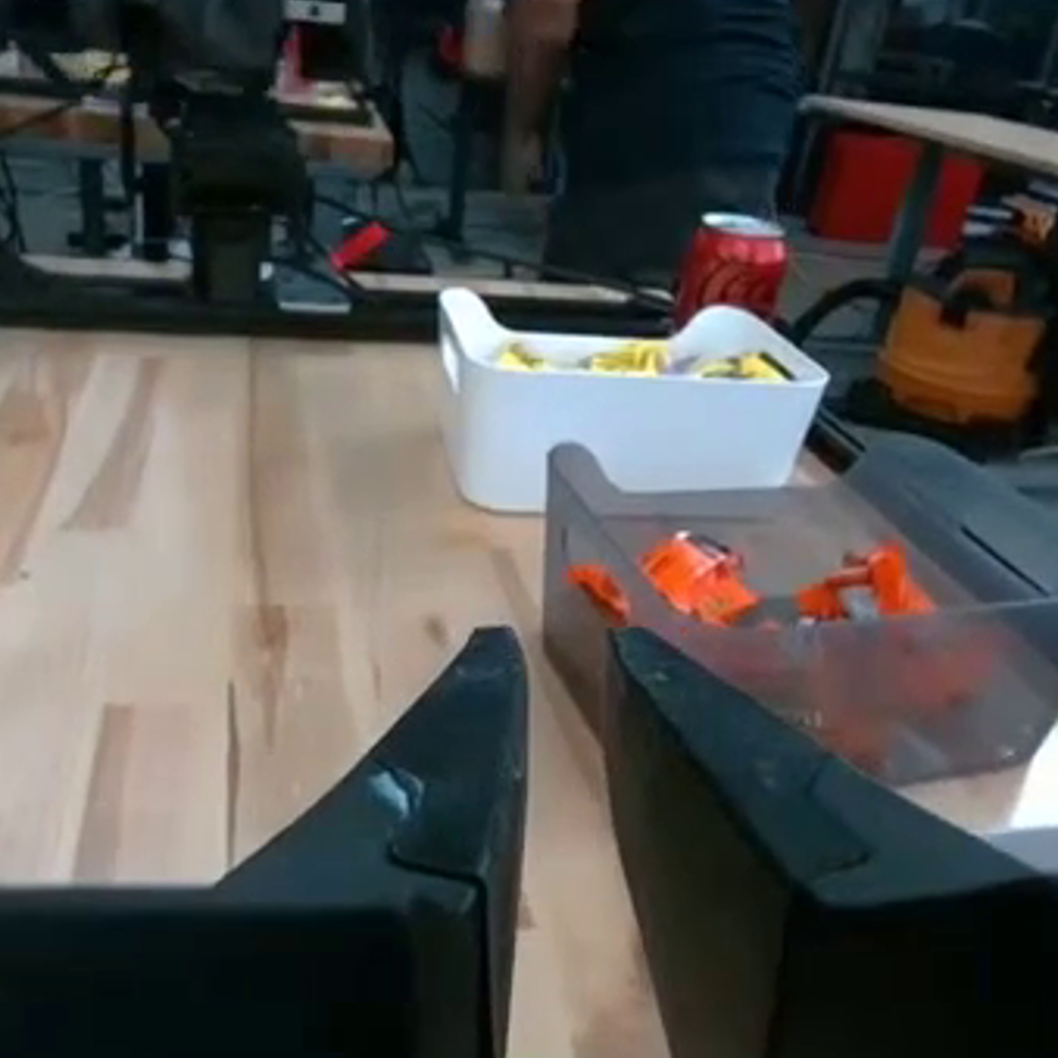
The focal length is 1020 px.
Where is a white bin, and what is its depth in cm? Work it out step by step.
Pixel: (685, 435)
Edge pixels: (454, 401), (819, 401)
Size in pixels = 819 - 454 = 365 px
Real size ~ 18.6 cm
Distance from the camera = focal length * real size / size in pixels = 1020 * 18.6 / 365 = 52.0 cm
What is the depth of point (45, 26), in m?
0.534
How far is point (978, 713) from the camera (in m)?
0.358
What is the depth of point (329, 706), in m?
0.375
